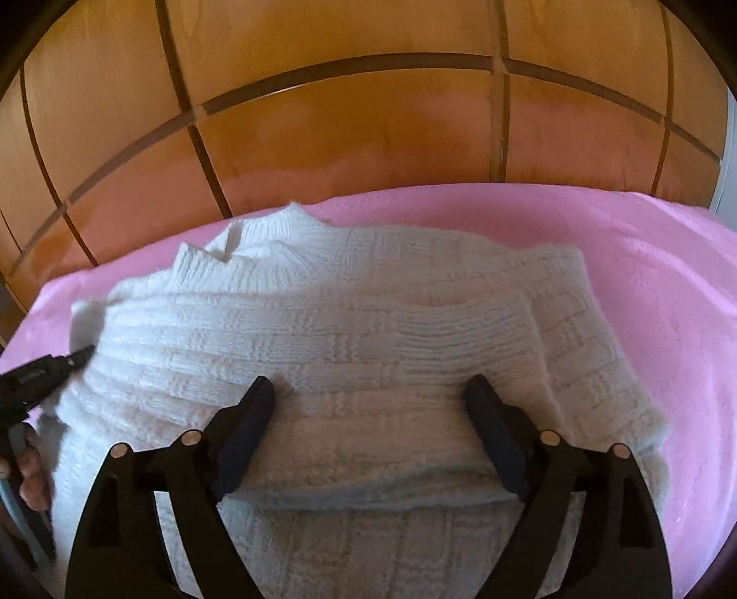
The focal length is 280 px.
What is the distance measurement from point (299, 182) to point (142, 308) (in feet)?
0.79

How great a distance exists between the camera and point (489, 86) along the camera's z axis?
23.4cm

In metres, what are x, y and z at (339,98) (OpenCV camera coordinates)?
(-0.030, -0.232, 0.256)

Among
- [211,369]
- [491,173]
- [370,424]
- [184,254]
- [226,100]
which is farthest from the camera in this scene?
[491,173]

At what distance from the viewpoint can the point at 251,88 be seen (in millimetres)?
237

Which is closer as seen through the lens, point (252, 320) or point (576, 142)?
point (252, 320)

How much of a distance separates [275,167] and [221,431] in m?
0.33

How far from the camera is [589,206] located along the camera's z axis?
0.25 m

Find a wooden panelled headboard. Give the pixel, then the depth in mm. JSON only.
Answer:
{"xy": [350, 138], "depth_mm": 293}

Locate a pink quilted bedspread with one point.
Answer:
(645,286)

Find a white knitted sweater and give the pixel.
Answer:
[350, 332]

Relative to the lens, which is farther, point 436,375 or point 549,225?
point 549,225

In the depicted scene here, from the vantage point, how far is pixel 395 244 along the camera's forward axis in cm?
18.4

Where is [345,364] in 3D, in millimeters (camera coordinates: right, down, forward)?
(-9, 25, 121)

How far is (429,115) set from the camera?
0.884 ft

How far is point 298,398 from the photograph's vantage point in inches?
4.42

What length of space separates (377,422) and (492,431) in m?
0.04

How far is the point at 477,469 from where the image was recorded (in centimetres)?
7.9

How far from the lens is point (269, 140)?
28.8cm

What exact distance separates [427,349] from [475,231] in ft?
0.52
